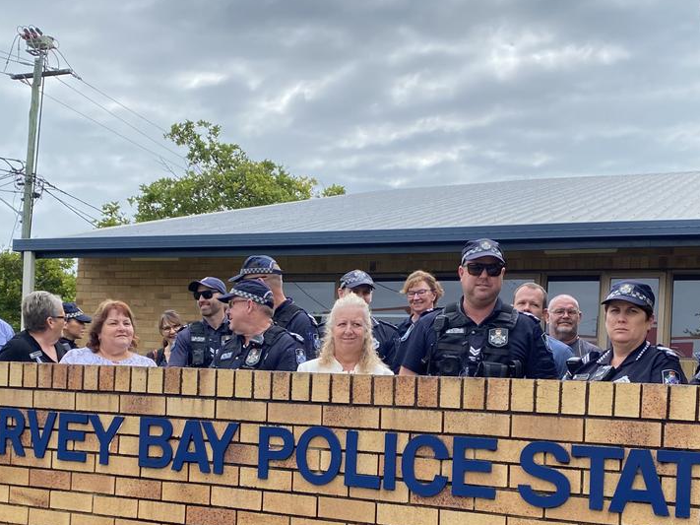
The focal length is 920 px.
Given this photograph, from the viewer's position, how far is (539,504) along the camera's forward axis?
9.62 ft

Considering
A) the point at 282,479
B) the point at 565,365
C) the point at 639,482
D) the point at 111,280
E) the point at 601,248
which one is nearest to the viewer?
the point at 639,482

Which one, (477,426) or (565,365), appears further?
(565,365)

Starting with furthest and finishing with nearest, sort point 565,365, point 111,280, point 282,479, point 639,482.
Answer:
point 111,280
point 565,365
point 282,479
point 639,482

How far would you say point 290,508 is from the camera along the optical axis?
331cm

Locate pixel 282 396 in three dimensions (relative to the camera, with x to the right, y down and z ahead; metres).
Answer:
(-0.25, 0.49, 3.37)

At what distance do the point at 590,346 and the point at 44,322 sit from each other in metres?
3.04

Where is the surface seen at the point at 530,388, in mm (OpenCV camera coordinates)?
(576, 404, 2988)

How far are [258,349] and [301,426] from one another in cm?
111

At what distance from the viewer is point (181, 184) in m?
25.8

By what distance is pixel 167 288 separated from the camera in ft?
39.4

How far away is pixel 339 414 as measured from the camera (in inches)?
128

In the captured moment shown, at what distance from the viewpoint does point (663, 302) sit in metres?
9.88

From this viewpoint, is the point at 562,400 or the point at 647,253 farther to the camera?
the point at 647,253

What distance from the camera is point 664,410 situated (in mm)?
2806

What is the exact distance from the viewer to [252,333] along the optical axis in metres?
4.42

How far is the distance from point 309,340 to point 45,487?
1.79 m

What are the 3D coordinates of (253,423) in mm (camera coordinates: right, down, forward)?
(-359, 596, 3416)

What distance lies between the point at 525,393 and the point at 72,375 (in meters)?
1.96

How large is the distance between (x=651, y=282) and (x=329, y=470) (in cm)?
753

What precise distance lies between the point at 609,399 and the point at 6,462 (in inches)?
101

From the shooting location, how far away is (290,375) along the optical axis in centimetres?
338

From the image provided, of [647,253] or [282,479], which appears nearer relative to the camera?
[282,479]
